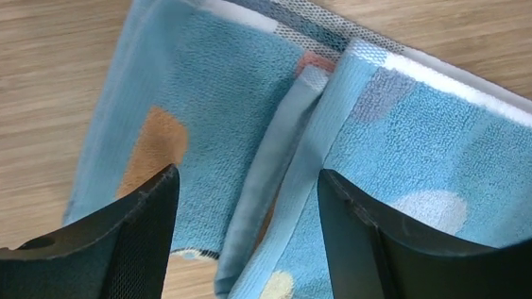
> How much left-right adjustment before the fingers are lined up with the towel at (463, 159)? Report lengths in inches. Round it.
4 inches right
